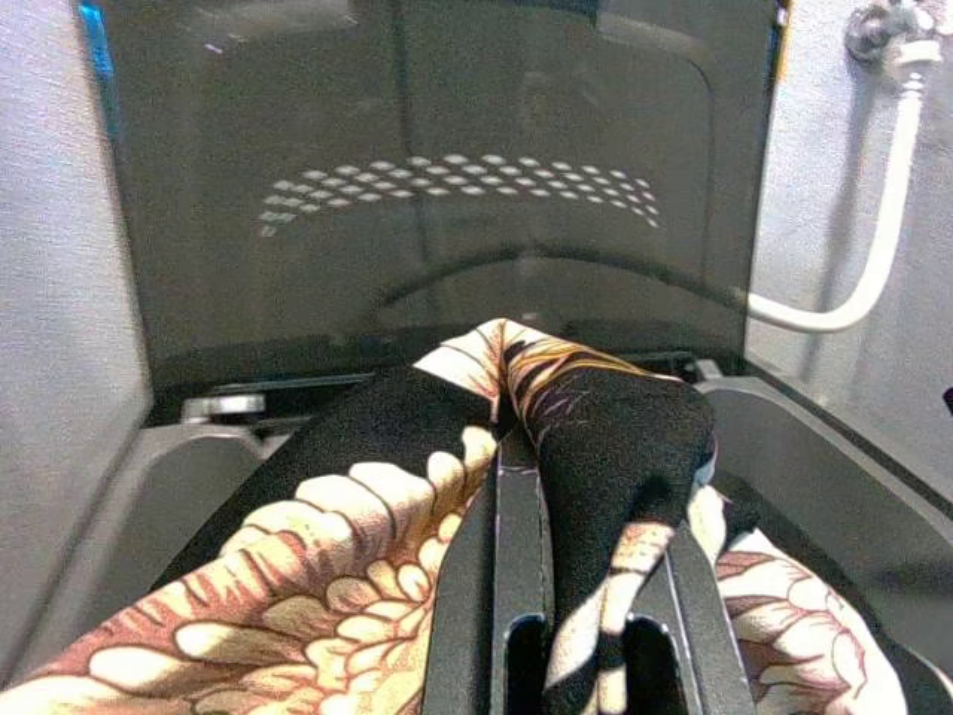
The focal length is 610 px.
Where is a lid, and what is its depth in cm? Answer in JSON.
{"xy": [359, 179], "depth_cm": 38.0}
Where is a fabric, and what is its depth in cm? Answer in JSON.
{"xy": [308, 617], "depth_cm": 9.6}
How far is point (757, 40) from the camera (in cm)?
40.6
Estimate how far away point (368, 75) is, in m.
0.358
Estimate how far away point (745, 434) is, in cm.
42.9
